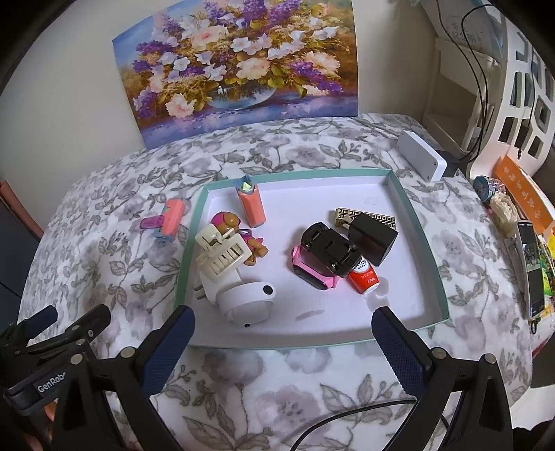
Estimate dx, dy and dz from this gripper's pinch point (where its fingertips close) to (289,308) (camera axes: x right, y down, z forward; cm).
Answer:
(0.8, 3.1, 8.9)

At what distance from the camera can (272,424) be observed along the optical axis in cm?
15.4

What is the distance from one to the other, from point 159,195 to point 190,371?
12.33 inches

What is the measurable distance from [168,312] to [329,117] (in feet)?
1.685

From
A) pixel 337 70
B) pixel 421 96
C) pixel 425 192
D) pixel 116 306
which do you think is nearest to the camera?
pixel 116 306

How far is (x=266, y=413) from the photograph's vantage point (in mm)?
161

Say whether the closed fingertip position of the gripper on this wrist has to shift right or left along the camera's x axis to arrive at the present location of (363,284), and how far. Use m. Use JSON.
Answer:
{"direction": "right", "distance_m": 0.083}

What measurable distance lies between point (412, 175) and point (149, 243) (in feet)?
1.497

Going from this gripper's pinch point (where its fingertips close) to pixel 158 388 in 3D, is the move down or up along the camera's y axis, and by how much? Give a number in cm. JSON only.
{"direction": "down", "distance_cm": 2.2}

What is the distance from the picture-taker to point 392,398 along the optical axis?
0.497ft

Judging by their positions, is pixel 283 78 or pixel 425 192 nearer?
pixel 425 192

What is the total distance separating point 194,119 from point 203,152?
0.128m

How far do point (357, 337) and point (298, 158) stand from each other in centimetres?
30.0

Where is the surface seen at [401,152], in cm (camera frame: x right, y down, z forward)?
(23.6, -18.1, 34.4)

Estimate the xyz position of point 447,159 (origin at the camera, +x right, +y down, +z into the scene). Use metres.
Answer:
(0.304, -0.157, 0.280)

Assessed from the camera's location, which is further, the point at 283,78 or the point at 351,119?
the point at 351,119

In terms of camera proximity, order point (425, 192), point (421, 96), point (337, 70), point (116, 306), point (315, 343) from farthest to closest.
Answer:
point (421, 96) > point (337, 70) > point (425, 192) > point (116, 306) > point (315, 343)

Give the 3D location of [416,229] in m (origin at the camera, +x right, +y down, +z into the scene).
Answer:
(0.170, -0.019, 0.230)

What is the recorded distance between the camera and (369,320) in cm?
20.0

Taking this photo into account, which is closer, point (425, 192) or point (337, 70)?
point (425, 192)

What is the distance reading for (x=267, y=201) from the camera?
30.3 cm

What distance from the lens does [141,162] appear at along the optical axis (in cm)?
45.0

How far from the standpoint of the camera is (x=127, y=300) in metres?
0.243

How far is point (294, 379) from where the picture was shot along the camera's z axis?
0.179 metres

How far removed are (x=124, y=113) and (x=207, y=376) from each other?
27.56 inches

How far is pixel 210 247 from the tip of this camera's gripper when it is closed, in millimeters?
94

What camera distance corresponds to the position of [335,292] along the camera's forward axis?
0.726 ft
